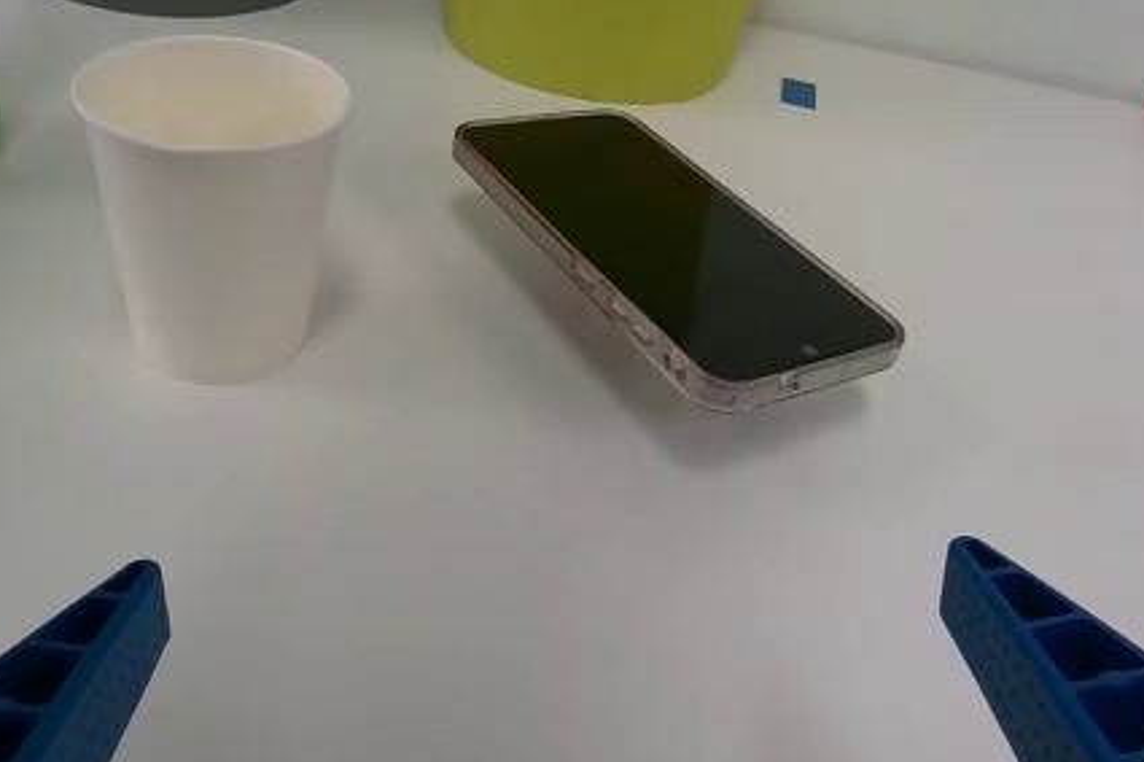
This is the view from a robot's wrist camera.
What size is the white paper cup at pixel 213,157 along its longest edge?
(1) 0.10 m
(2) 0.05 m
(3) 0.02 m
1
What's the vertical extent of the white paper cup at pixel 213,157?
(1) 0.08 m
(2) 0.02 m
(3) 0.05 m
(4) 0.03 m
1
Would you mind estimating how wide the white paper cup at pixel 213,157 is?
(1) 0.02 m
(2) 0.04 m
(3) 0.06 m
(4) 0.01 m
3
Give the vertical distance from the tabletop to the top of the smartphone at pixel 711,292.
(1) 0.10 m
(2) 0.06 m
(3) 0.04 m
3
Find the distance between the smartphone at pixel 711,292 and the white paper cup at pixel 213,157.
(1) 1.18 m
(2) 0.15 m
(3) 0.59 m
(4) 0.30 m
2
